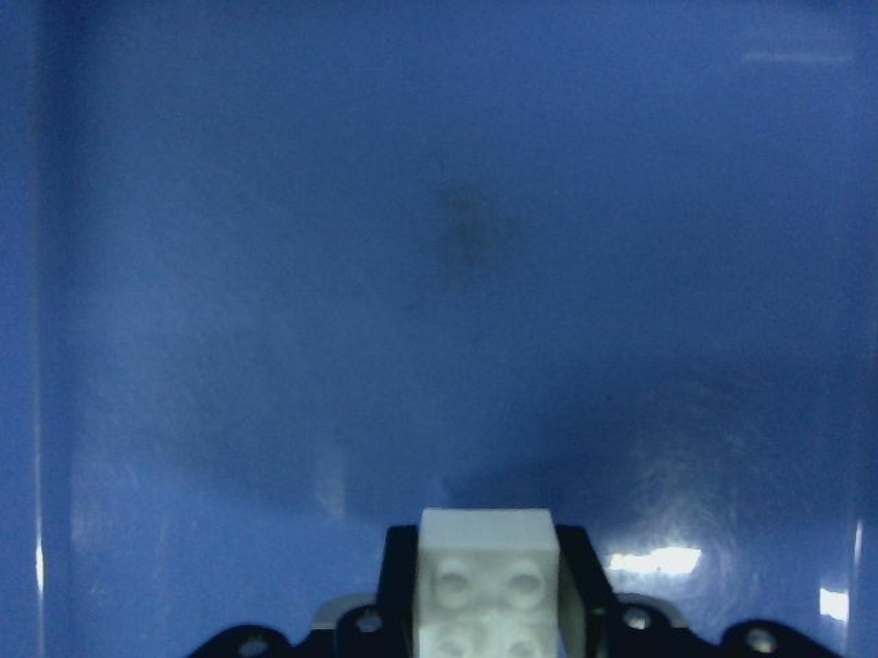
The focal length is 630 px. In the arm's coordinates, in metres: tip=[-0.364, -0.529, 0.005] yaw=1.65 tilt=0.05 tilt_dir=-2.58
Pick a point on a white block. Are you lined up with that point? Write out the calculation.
White block: pixel (487, 576)
Where the gripper would land: (491, 558)
Offset right in the picture ~ -0.002 m
Offset up in the picture ~ 0.002 m
Picture right, in the arm's axes = (cos(yaw), sin(yaw)) = (cos(1.65), sin(1.65)) = (-0.079, 0.997)
Picture up, in the arm's axes = (-sin(yaw), cos(yaw)) = (-0.997, -0.079)
Move = offset right * picture right + offset up * picture up = -0.002 * (-0.079, 0.997) + 0.002 * (-0.997, -0.079) = (-0.002, -0.002) m
Goal = tip + move = (-0.364, -0.529) + (-0.002, -0.002) = (-0.366, -0.531) m
Length of the move = sqrt((-0.002)**2 + (-0.002)**2) = 0.003 m
Lined up (within 0.02 m)? 0.003 < 0.02, so yes
